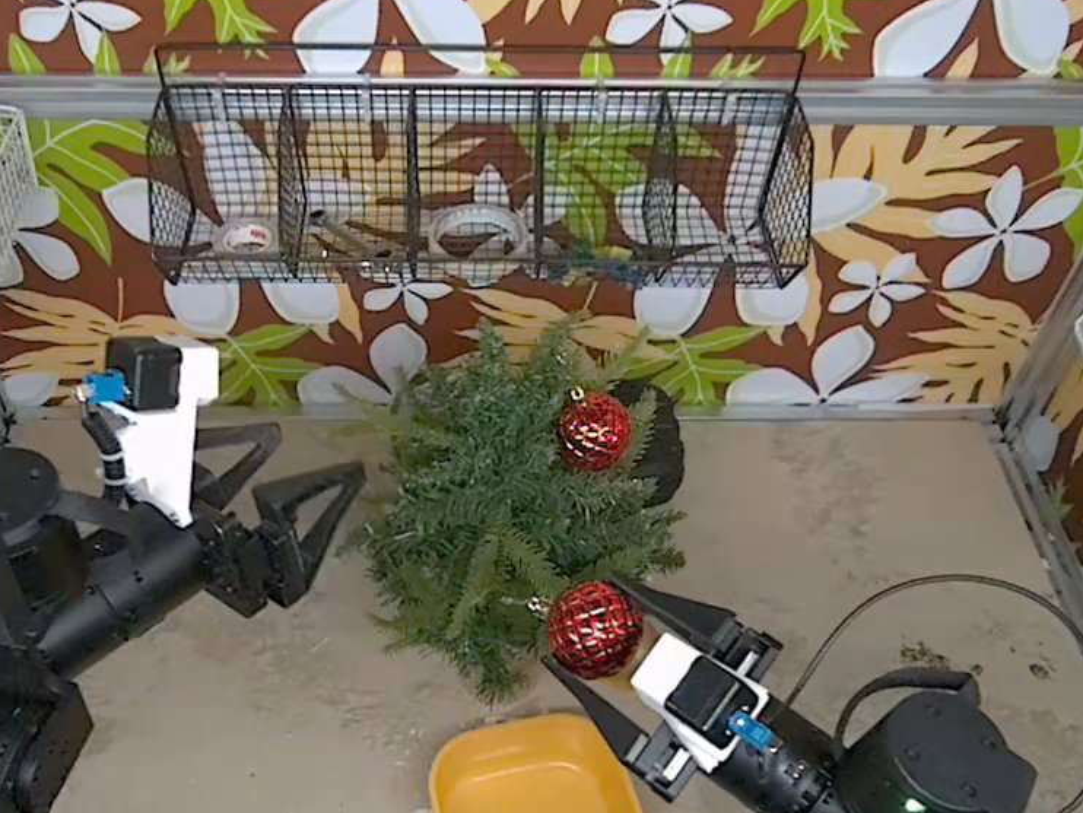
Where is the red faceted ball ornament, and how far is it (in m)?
(594, 432), 0.725 m
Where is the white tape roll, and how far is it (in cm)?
(469, 225), 100.5 cm
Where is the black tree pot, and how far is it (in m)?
(664, 441), 1.136 m
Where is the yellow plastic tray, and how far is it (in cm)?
(524, 812), 91.6 cm
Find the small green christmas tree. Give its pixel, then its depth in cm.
(518, 448), 75.2 cm
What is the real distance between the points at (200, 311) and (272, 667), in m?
0.410
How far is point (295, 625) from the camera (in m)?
1.052
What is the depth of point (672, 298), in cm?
115.1
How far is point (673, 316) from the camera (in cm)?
117.2
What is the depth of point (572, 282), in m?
0.952
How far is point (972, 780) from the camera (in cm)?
47.0
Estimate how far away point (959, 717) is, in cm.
48.9
